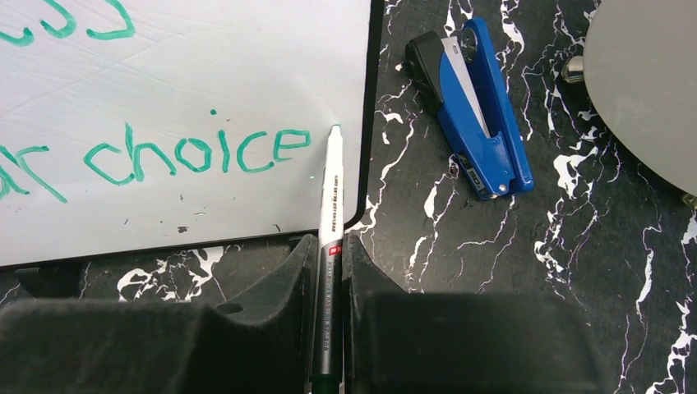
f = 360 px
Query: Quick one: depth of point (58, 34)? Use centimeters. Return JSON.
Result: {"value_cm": 13.8}
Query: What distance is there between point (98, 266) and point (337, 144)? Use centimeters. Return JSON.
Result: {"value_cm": 19.4}
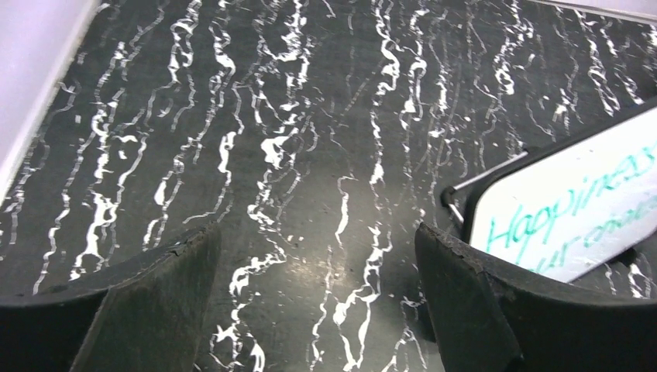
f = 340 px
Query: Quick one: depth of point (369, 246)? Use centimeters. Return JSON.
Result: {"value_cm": 36.3}
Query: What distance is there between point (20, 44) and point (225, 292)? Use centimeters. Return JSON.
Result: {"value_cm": 37.4}
